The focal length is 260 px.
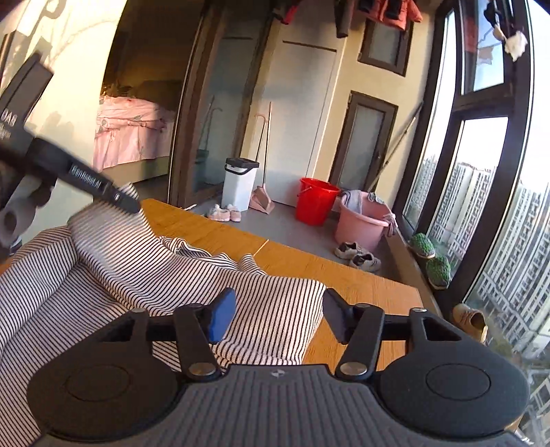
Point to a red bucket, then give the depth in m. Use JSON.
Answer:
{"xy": [316, 199], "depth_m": 1.964}

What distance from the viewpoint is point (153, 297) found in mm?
217

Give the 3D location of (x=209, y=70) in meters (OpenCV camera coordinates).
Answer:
(-0.414, -0.984, 1.270)

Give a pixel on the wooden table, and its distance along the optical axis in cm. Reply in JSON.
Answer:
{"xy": [371, 292], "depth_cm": 35.3}

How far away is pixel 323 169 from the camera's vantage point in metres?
2.206

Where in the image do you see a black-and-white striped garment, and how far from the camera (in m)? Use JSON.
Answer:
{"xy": [144, 275], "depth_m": 0.230}

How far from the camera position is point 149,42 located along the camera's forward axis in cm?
245.9

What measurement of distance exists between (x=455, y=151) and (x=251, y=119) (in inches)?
66.18

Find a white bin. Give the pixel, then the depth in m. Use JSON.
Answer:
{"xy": [239, 185], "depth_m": 1.806}

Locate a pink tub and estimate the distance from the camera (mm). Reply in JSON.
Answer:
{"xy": [364, 223], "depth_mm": 1654}

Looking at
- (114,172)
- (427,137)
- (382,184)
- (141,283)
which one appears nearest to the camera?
(141,283)

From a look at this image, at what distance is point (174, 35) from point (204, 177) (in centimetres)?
227.0

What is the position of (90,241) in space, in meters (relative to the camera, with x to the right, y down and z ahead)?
(-0.184, 0.007, 0.201)

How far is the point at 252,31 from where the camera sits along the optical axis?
177.1 centimetres

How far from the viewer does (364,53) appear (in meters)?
1.727

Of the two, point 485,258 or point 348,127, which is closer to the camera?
point 485,258

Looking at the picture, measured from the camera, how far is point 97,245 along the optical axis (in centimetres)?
20.5

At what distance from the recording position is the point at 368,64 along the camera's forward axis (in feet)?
5.785

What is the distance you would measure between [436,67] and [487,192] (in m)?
1.472

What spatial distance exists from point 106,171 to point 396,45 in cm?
256.8

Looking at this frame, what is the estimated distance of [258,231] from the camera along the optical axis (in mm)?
1717

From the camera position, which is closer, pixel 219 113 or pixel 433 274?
pixel 433 274
